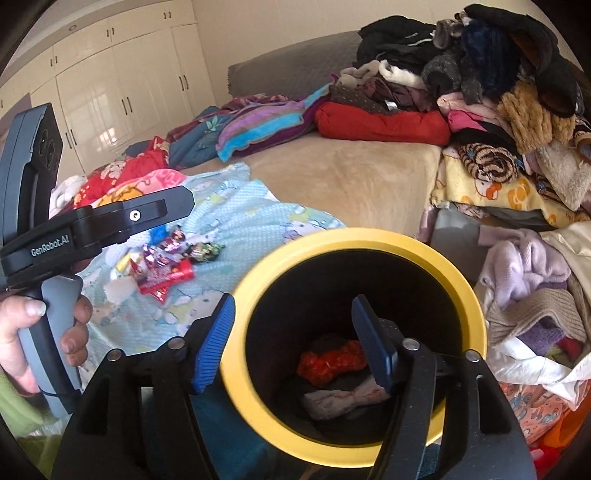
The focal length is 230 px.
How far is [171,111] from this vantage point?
220.3 centimetres

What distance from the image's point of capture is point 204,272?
0.33 m

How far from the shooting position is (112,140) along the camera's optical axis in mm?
1806

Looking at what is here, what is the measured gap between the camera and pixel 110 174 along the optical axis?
722mm

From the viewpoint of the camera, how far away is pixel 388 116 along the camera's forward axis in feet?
2.16

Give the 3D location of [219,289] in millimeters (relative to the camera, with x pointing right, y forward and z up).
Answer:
(-103, 297, -64)

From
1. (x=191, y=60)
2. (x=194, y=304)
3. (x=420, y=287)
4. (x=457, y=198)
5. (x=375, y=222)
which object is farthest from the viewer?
(x=191, y=60)

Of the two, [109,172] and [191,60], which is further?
[191,60]

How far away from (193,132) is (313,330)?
3.186 ft

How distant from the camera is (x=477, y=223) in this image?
0.55m

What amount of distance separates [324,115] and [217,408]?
869 mm

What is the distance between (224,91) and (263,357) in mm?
3077

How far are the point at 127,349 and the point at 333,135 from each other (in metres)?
0.85

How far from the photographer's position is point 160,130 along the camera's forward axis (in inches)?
87.62

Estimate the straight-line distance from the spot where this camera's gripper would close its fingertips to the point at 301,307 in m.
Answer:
0.20

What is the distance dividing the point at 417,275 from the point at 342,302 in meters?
0.13

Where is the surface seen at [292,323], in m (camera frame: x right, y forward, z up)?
(-0.002, 0.318, -0.118)

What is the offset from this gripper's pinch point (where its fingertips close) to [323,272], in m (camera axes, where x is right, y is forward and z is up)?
(0.038, 0.173, -0.003)

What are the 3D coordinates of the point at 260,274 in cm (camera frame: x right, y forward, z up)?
(-3.8, 25.8, -3.7)

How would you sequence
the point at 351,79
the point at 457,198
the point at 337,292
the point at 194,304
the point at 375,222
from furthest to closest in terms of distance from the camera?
1. the point at 351,79
2. the point at 457,198
3. the point at 375,222
4. the point at 337,292
5. the point at 194,304

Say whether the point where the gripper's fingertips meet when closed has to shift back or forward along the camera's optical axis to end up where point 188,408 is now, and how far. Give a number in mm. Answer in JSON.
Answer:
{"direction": "back", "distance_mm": 81}

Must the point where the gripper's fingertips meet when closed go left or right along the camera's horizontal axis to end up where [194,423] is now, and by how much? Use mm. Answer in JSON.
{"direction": "left", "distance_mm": 30}

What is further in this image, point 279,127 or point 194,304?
point 279,127

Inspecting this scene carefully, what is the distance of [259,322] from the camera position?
251 mm

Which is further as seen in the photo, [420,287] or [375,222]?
[375,222]

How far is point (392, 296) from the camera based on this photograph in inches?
11.47

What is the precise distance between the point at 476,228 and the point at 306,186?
0.56 metres
